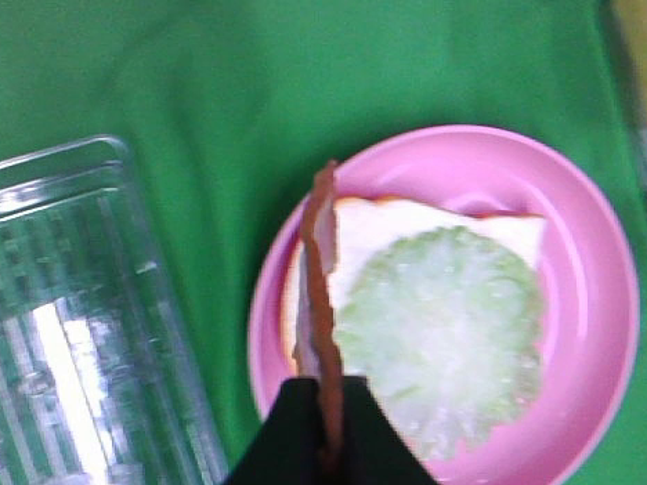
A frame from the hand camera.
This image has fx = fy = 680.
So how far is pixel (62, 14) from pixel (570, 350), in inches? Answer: About 12.4in, straight-line.
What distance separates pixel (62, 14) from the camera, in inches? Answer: Somewhere near 12.6in.
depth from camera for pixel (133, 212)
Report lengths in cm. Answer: Close to 33.0cm.
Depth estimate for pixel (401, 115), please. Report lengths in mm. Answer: The camera is 363mm from pixel (401, 115).
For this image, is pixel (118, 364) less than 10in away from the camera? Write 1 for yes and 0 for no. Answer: 0
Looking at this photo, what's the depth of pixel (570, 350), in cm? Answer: About 38.3cm from the camera.
